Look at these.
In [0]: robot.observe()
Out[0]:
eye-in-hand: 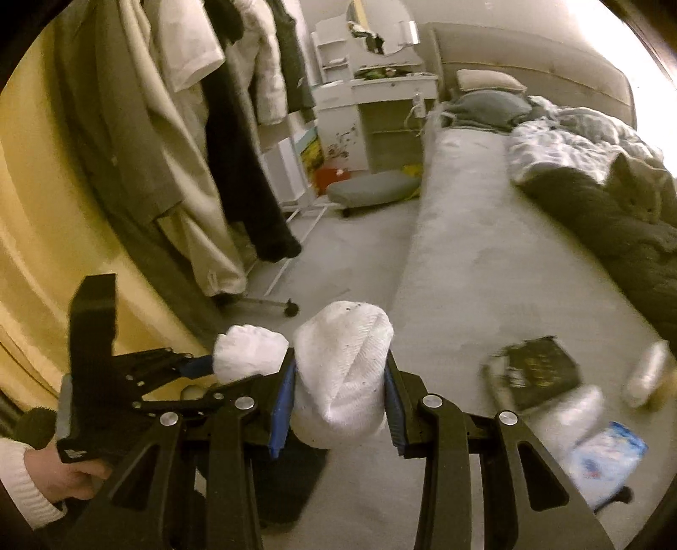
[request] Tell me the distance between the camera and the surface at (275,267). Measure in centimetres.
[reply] 106.0 centimeters
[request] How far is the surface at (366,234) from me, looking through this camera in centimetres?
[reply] 114.5 centimeters
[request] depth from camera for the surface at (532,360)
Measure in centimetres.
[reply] 15.3 centimeters
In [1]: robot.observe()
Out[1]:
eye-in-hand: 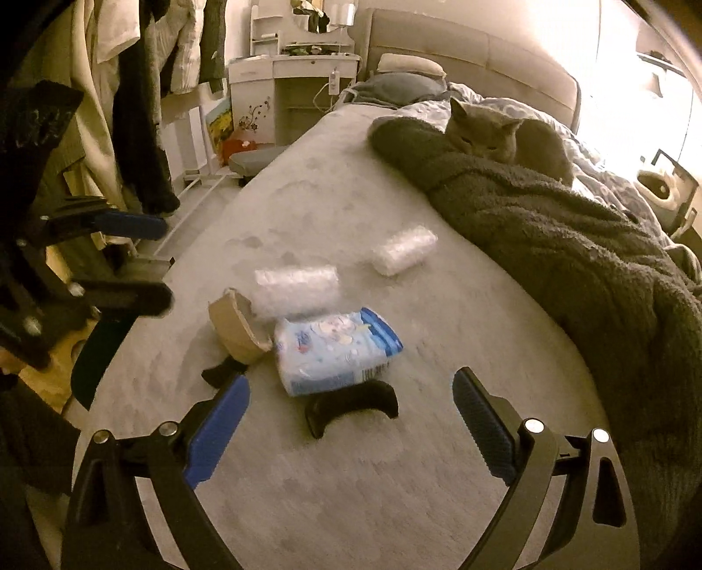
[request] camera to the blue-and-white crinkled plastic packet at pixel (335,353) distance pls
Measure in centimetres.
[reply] 14.9 centimeters
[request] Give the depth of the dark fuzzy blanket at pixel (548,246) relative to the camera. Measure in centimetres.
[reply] 20.5 centimeters
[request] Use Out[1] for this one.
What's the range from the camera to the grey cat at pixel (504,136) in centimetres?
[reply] 27.7 centimeters
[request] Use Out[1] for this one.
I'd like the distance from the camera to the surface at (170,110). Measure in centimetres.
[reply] 76.8 centimeters
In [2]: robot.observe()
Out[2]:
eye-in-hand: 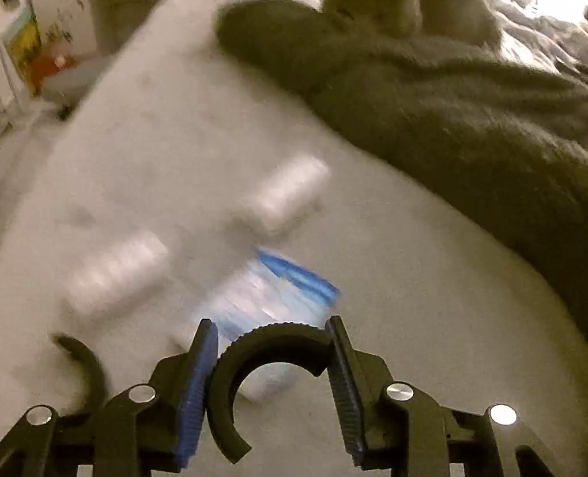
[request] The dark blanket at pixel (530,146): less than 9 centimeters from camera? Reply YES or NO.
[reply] NO
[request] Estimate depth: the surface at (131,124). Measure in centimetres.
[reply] 30.6 centimeters
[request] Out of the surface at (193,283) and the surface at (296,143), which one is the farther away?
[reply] the surface at (296,143)
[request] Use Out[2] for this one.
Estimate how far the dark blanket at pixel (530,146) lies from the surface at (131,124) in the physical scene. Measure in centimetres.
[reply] 34.0 centimeters
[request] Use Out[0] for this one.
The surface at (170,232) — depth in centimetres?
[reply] 51.1 centimeters
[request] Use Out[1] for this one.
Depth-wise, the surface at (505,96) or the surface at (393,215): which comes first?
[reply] the surface at (393,215)
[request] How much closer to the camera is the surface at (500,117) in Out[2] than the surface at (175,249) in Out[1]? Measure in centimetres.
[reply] 65.1 centimeters
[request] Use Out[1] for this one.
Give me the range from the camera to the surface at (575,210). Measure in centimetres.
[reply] 25.4 centimeters
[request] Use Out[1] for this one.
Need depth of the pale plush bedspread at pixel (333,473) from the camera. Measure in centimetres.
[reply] 12.7 centimeters
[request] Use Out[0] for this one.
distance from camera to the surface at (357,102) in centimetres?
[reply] 123.1 centimeters
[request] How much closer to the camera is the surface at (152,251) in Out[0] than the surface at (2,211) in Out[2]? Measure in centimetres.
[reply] 22.6 centimeters
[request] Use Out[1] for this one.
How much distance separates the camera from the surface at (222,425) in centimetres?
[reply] 7.9 centimeters
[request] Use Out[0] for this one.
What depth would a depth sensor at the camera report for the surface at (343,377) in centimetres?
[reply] 9.7 centimeters
